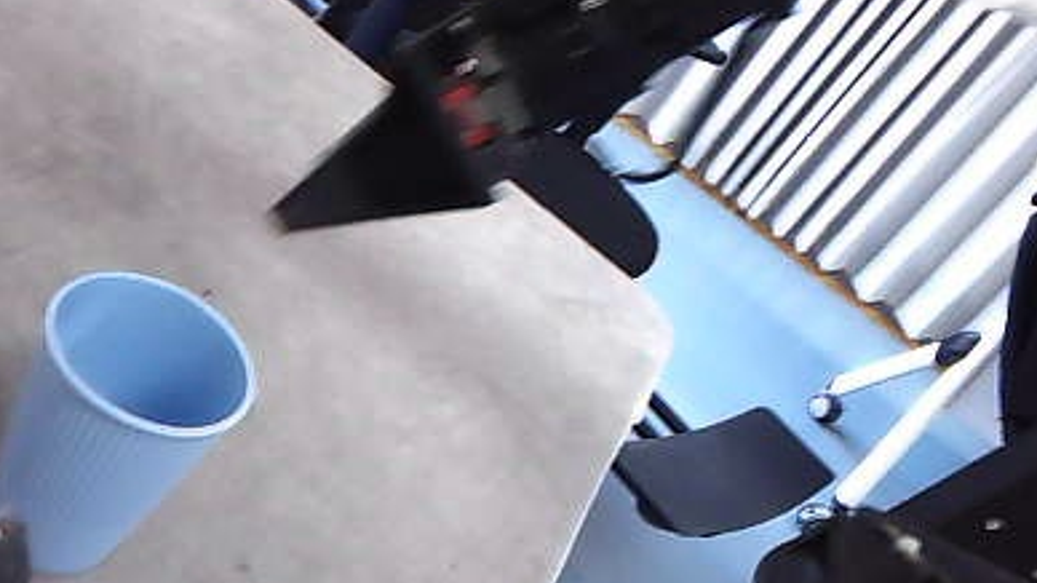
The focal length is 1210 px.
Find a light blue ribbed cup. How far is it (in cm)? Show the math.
Location: (140, 375)
Edges: (38, 353), (172, 484)
Apparent size = sqrt((172 - 38)**2 + (484 - 353)**2) = 187 px
Actual size ~ 7.0 cm
Depth = focal length * actual size / apparent size = 1210 * 7.0 / 187 = 45.3 cm
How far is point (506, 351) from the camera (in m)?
0.803
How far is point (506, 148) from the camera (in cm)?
41.1
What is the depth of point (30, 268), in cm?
61.8
